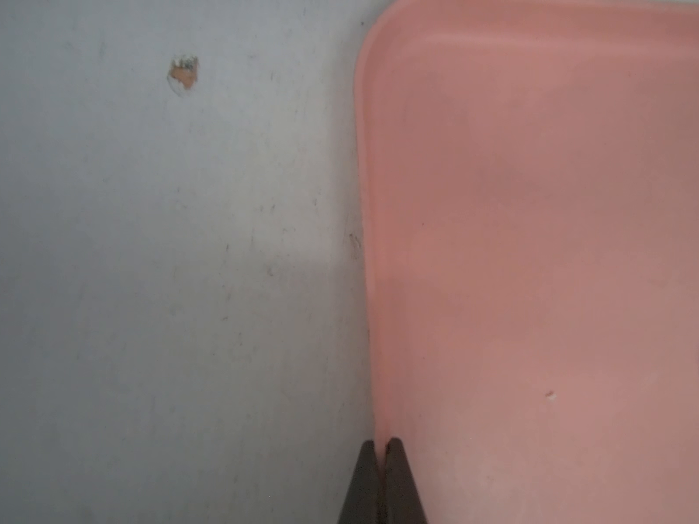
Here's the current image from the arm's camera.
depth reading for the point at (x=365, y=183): 10.6 cm.
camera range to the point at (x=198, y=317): 9.8 cm.
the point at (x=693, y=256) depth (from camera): 11.2 cm.
